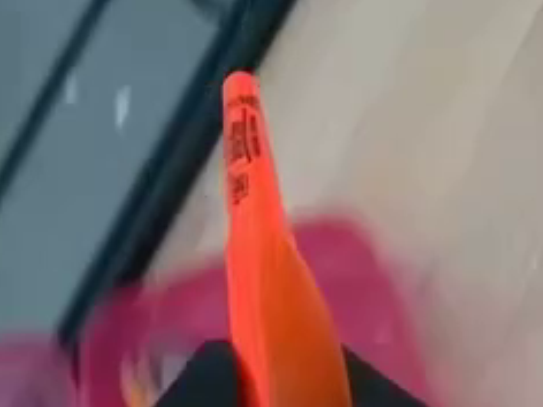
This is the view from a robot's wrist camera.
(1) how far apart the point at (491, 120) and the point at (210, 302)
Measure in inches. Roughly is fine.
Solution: 5 in
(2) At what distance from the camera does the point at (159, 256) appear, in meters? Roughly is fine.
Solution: 0.36 m
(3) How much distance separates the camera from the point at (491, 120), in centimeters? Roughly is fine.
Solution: 31 cm
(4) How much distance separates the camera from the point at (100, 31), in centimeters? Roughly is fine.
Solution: 174 cm
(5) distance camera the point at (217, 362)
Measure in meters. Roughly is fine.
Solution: 0.10 m
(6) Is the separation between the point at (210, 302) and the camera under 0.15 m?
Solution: No
